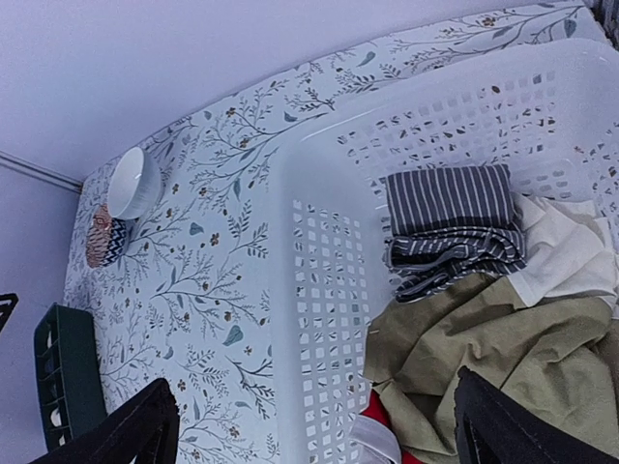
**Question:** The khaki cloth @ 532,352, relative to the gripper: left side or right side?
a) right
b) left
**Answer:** a) right

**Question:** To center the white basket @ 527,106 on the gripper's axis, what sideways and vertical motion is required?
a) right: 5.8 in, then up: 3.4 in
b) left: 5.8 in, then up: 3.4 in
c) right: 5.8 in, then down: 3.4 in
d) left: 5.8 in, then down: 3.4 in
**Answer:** a) right: 5.8 in, then up: 3.4 in

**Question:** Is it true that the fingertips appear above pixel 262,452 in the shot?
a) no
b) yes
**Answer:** b) yes

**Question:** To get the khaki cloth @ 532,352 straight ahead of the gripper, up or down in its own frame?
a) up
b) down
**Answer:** b) down

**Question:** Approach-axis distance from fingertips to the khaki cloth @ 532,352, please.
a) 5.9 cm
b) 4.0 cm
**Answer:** a) 5.9 cm

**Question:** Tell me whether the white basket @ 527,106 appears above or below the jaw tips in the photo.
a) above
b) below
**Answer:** a) above

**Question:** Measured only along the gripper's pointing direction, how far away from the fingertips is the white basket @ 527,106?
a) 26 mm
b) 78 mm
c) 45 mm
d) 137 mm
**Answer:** d) 137 mm

